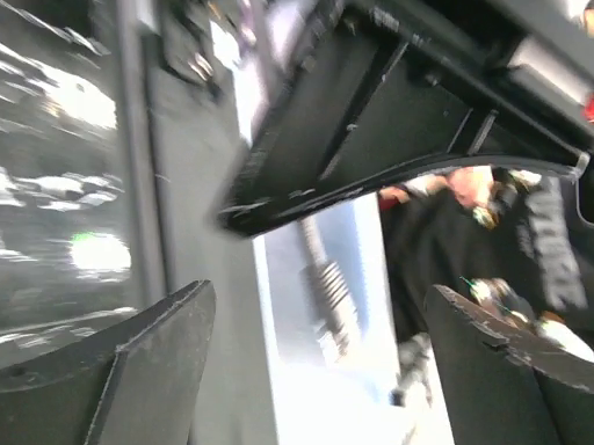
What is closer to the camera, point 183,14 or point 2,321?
point 2,321

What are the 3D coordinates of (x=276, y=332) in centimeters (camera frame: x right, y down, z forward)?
(-2.0, 11.0, 45.1)

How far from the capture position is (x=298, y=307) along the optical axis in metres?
0.503

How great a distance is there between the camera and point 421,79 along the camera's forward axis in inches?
5.47

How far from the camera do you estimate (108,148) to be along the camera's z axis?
305 millimetres

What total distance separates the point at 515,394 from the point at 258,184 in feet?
0.310

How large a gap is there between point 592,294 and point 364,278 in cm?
44.1

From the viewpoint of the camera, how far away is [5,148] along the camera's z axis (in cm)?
24.5

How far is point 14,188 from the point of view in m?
0.246

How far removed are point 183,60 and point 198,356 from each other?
308 mm

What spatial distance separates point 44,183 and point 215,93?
0.196 m

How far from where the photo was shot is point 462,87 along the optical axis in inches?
5.29

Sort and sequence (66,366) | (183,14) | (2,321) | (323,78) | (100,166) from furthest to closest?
(183,14)
(100,166)
(2,321)
(323,78)
(66,366)

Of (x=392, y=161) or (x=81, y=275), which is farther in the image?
(x=81, y=275)

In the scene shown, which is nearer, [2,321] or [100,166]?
[2,321]

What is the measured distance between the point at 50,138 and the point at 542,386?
27.9cm

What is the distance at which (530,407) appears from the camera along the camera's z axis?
0.241ft

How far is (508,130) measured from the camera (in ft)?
0.475

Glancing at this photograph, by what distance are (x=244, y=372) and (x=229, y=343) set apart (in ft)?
0.107

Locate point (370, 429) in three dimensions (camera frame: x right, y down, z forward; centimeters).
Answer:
(10.7, 30.2, 64.0)

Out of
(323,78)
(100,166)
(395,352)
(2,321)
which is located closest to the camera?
(323,78)

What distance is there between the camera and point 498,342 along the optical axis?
93 millimetres

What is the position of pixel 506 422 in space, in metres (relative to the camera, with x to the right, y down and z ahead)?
(0.041, 0.039, 0.083)
